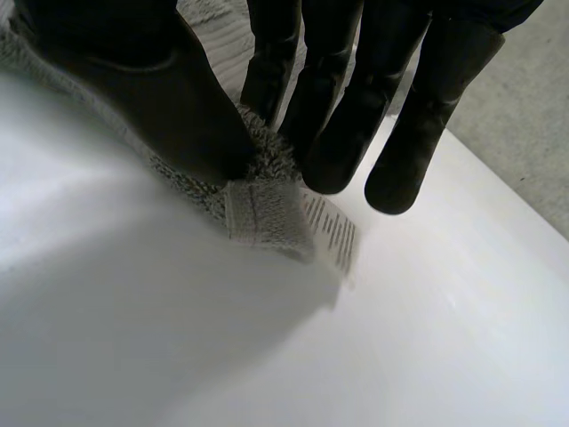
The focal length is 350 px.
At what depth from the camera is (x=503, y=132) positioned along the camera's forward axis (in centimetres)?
46.4

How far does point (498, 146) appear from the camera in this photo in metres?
0.472

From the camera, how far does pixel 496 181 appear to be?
45.7 cm

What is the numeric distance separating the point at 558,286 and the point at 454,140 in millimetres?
222

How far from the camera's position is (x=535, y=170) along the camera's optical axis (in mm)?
456

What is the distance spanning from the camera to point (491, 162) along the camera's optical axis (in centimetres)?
48.2

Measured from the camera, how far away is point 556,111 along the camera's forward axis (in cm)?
42.7

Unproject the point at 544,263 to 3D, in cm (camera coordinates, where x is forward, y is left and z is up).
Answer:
(36.3, -27.5, -5.6)

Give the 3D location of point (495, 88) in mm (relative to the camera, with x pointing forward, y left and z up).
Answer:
(455, -281, 160)

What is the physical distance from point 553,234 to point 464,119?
0.187 m

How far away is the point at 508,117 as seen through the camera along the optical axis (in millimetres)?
456

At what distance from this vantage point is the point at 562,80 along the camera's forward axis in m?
0.416

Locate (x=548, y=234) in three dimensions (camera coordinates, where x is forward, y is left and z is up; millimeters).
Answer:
(432, -332, -30)

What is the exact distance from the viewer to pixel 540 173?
0.454m
